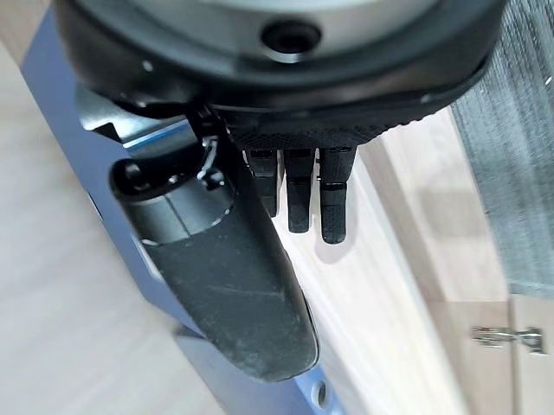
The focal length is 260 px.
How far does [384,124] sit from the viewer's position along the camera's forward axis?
0.060m

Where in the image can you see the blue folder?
[74, 139]

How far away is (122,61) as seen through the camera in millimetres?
44

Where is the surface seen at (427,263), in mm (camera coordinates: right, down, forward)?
(317, 98, 548)

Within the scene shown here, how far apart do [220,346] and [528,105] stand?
2.055 feet

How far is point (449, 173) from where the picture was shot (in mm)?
468

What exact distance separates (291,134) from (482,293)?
634mm

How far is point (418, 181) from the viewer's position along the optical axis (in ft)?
1.605

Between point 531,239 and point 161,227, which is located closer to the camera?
point 161,227

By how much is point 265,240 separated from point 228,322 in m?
0.025

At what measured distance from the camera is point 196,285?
0.199ft

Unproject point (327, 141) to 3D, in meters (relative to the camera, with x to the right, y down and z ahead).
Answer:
(0.015, -0.022, 0.075)

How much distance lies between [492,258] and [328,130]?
0.591m

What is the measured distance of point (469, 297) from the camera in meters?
0.535

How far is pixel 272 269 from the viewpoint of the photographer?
0.064 metres

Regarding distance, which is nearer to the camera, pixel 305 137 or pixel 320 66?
pixel 320 66

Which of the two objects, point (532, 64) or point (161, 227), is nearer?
point (161, 227)

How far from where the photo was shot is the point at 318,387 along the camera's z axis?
0.851ft
